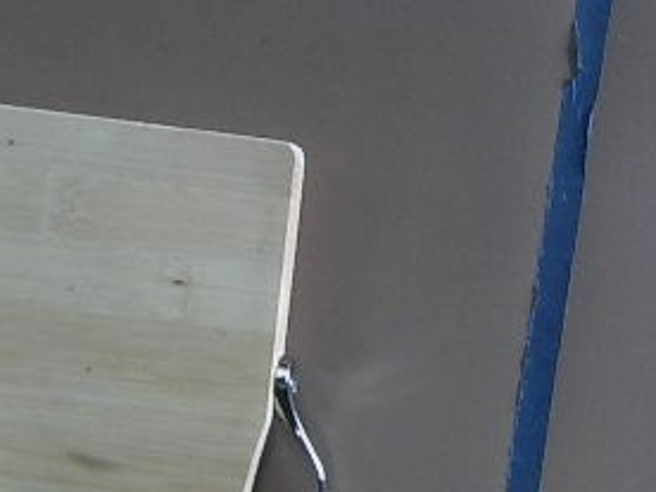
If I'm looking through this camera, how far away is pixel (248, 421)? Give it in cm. Pixel (248, 421) sits about 31.9 cm away.
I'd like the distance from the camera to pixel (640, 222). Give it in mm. That's 316 mm.
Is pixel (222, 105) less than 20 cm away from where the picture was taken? No
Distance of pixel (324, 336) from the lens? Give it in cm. Approximately 32.9 cm.
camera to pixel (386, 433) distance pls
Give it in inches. The camera is 12.9 in from pixel (386, 433).
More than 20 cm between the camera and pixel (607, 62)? Yes
